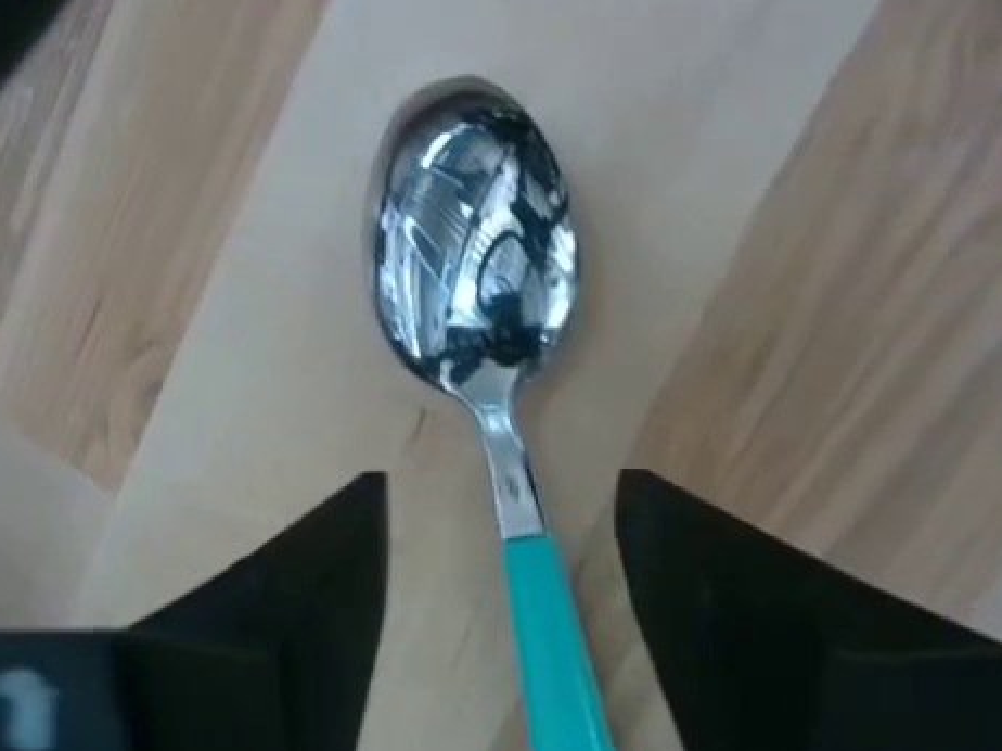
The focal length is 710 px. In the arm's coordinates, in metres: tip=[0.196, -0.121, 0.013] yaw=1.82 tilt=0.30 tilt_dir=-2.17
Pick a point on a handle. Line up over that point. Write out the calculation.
Handle: at (538, 632)
Spot straight below the gripper: (524, 470)
Offset right in the image ≈ 0.004 m
Offset up in the image ≈ -0.024 m
Image right, in the arm's axes = (cos(yaw), sin(yaw)) = (cos(1.82), sin(1.82)) = (-0.247, 0.969)
Image up, in the arm's axes = (-sin(yaw), cos(yaw)) = (-0.969, -0.247)
Move = offset right × image right + offset up × image up = 0.004 × (-0.247, 0.969) + (-0.024) × (-0.969, -0.247) = (0.022, 0.010) m
Target = tip + move = (0.196, -0.121) + (0.022, 0.010) = (0.218, -0.111) m
Distance to move = √(0.022² + 0.010²) = 0.024 m
Lined up to begin with (within 0.02 m)? 0.024 ≥ 0.02, so no
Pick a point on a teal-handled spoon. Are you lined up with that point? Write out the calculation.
Teal-handled spoon: at (484, 222)
Spot straight below the gripper: (524, 470)
Offset right in the image ≈ -0.007 m
Offset up in the image ≈ 0.045 m
Image right, in the arm's axes = (cos(yaw), sin(yaw)) = (cos(1.82), sin(1.82)) = (-0.247, 0.969)
Image up, in the arm's axes = (-sin(yaw), cos(yaw)) = (-0.969, -0.247)
Move = offset right × image right + offset up × image up = -0.007 × (-0.247, 0.969) + 0.045 × (-0.969, -0.247) = (-0.042, -0.018) m
Target = tip + move = (0.196, -0.121) + (-0.042, -0.018) = (0.154, -0.139) m
Distance to move = √((-0.042)² + (-0.018)²) = 0.046 m
Lined up (within 0.02 m)? 0.046 ≥ 0.02, so no
